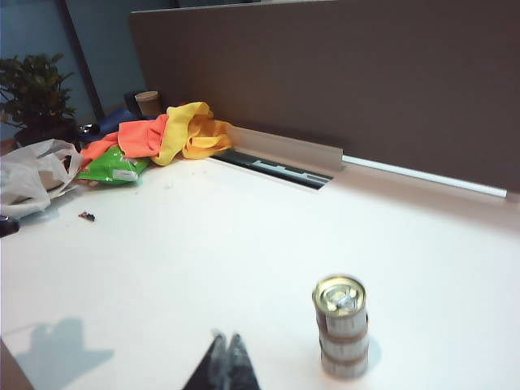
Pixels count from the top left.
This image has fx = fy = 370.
**How broad is the can at pixel column 338, row 296?
Options: 2.3 centimeters | 4.8 centimeters**
4.8 centimeters

**What is the depth value of the can at pixel column 338, row 296?
Options: 11.2 centimeters | 37.7 centimeters | 20.6 centimeters**
37.7 centimeters

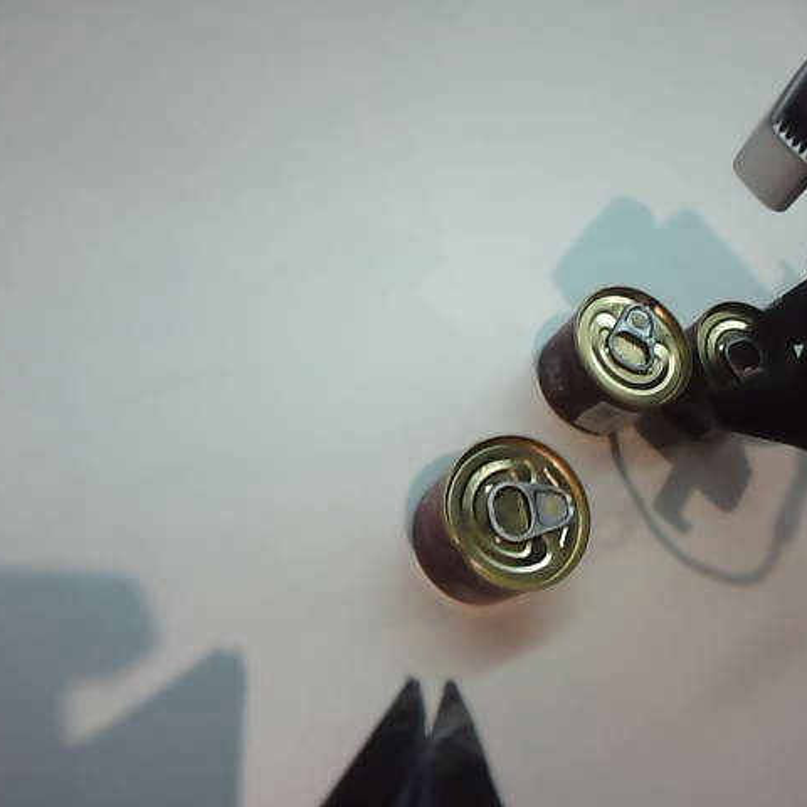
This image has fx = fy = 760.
**How broad is the gold lid at pixel column 629, row 340?
Options: 9.2 centimeters | 5.2 centimeters | 28.8 centimeters | 16.3 centimeters**
5.2 centimeters

**What is the depth value of the can at pixel column 501, row 525?
Options: 2.7 centimeters | 5.7 centimeters | 25.2 centimeters | 12.0 centimeters**
25.2 centimeters

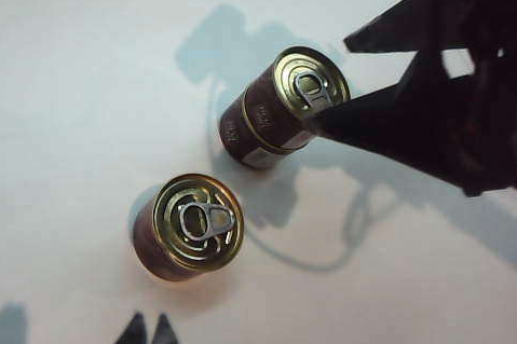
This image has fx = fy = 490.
**What is the depth value of the can at pixel column 189, row 230?
Options: 47.1 centimeters | 14.0 centimeters | 25.6 centimeters**
25.6 centimeters

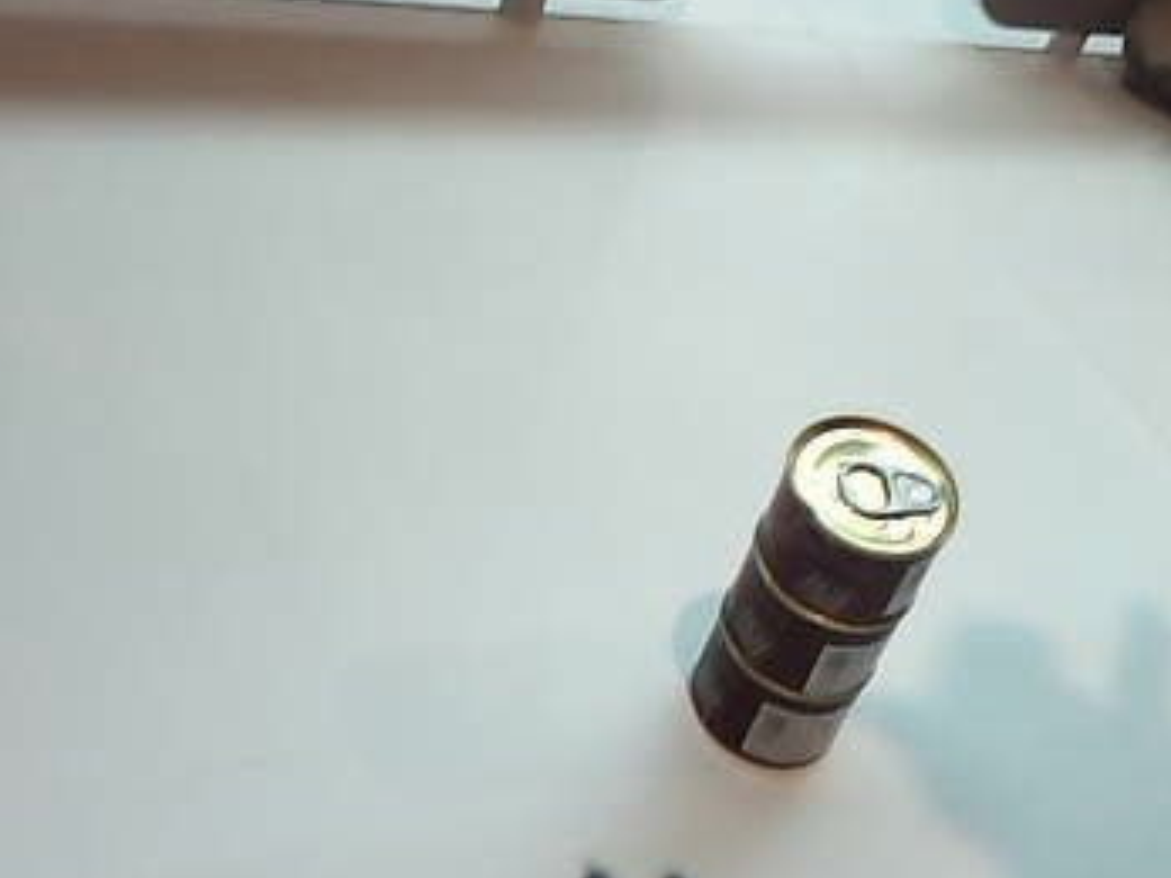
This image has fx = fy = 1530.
**What is the depth value of the gold lid at pixel column 875, row 487?
Options: 173.9 centimeters | 88.9 centimeters | 340.2 centimeters | 45.4 centimeters**
45.4 centimeters

